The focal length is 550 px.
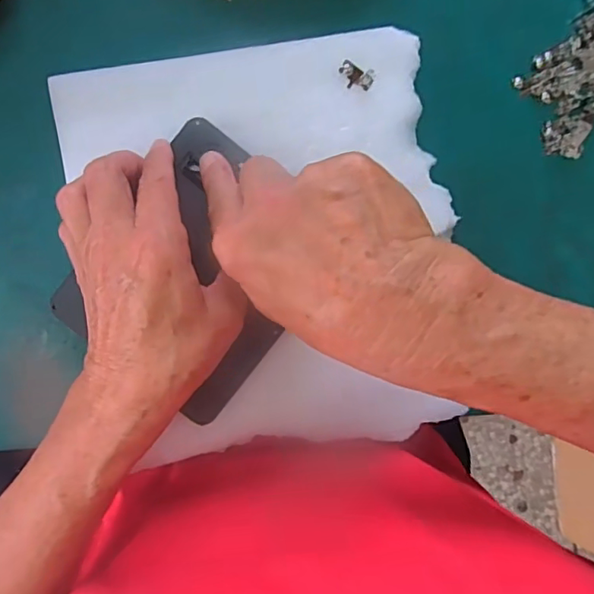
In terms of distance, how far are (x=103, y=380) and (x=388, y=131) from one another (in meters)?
0.218

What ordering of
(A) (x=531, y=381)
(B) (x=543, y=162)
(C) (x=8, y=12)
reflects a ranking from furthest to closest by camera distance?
(B) (x=543, y=162) > (C) (x=8, y=12) > (A) (x=531, y=381)

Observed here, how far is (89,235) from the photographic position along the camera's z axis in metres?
0.247

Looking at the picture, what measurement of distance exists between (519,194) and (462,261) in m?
0.168

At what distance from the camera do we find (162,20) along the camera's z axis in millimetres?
314

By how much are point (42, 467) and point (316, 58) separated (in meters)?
0.266

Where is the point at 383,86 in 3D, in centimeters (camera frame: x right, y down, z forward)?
(4.7, -12.3, 33.6)

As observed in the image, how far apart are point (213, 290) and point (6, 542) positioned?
0.148 m

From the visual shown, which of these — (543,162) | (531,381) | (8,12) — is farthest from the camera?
(543,162)

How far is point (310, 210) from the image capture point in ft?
0.733

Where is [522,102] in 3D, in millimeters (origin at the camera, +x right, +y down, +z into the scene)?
(134, -121, 372)

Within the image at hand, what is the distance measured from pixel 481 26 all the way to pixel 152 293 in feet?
0.899

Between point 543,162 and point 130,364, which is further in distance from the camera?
point 543,162

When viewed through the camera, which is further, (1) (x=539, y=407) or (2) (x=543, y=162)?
(2) (x=543, y=162)

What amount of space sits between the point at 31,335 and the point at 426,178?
24.8cm

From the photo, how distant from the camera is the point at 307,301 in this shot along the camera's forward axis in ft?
0.741

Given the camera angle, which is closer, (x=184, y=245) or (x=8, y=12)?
(x=184, y=245)

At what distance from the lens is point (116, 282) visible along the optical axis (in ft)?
0.772

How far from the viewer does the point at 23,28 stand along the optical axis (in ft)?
0.932

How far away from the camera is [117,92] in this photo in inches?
11.30

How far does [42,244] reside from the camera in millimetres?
284

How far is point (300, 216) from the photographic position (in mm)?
223

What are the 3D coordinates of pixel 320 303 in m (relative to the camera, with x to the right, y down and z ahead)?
(0.007, 0.003, 0.225)
